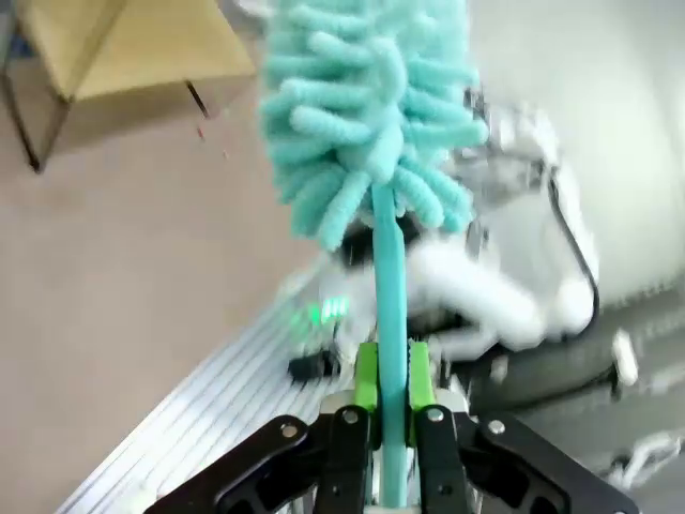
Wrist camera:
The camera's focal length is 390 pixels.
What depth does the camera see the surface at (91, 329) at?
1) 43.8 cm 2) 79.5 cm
1
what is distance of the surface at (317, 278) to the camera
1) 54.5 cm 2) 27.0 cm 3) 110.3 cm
3
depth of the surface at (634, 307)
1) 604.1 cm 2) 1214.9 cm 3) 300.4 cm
3
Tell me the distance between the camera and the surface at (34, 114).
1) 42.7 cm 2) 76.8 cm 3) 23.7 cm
1
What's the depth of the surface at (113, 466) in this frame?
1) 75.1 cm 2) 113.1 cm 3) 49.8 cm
3
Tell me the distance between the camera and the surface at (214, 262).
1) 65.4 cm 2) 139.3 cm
1
